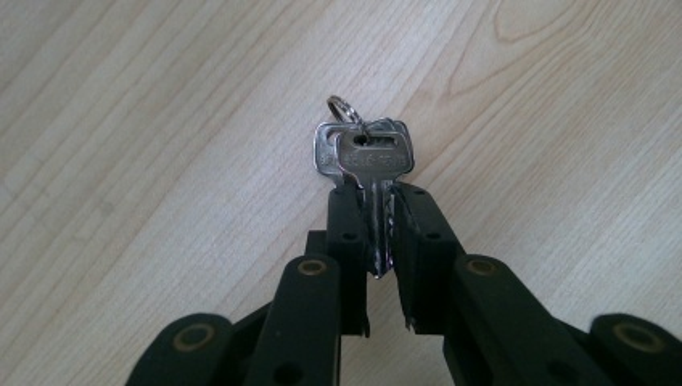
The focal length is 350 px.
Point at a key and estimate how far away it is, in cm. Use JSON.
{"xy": [375, 156], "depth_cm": 10.1}
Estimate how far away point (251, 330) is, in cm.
6.5
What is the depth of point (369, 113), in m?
0.129
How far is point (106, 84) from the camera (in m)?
0.133
